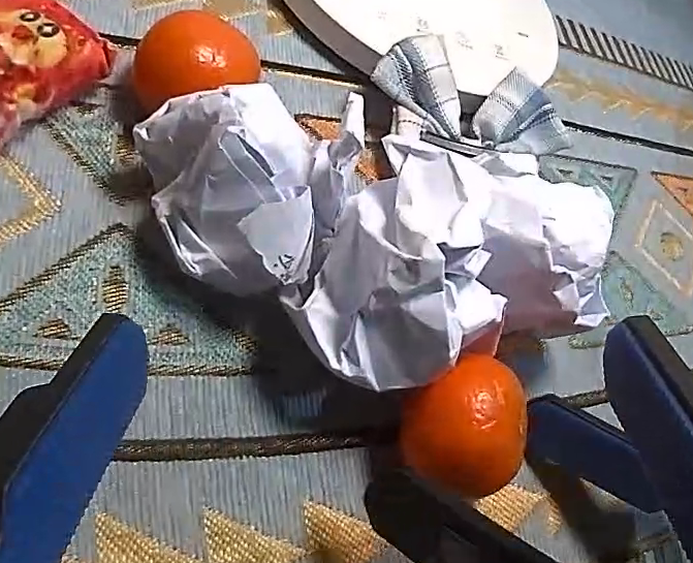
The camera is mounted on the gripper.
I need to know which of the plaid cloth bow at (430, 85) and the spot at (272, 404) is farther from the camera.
plaid cloth bow at (430, 85)
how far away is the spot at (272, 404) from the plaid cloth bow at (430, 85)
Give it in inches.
4.9
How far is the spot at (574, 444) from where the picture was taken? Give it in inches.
7.1
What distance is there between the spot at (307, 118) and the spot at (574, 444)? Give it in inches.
5.5
